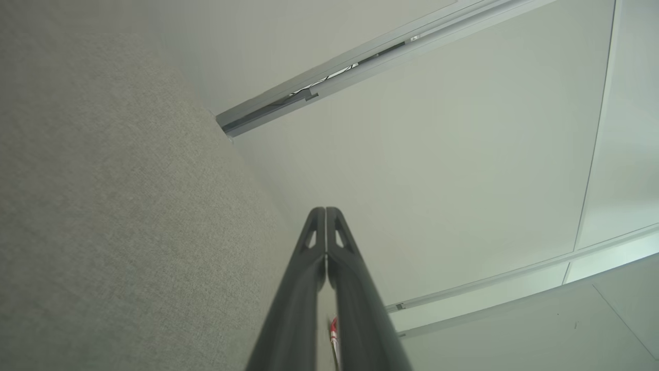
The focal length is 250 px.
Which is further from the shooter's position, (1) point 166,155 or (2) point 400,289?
(2) point 400,289

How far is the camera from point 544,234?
95.4 centimetres

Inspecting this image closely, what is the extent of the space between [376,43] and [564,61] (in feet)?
1.584

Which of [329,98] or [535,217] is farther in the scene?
[535,217]

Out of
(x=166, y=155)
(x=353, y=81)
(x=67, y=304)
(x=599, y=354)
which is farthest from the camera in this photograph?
(x=599, y=354)

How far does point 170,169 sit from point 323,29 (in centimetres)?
46.9

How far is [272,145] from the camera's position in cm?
68.1

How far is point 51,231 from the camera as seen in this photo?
125 millimetres

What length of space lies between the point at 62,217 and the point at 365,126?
2.057ft

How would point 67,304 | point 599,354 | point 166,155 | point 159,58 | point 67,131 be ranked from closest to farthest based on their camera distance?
point 67,304 < point 67,131 < point 166,155 < point 159,58 < point 599,354

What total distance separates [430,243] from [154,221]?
0.919m

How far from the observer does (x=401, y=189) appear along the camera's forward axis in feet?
2.604

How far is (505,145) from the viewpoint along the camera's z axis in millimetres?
724

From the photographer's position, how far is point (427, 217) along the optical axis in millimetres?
867

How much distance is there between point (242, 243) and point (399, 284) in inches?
36.07

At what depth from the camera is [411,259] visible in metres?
0.981

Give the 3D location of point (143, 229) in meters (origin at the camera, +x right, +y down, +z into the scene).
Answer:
(-0.133, 0.023, 0.178)

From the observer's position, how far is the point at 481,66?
1.976ft

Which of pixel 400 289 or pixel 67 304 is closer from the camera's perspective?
pixel 67 304

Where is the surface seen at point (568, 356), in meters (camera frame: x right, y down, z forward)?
(0.892, 0.594, 0.887)

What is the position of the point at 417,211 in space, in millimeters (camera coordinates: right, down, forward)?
(295, 46, 846)

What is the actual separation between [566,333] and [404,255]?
705mm

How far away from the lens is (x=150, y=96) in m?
0.238
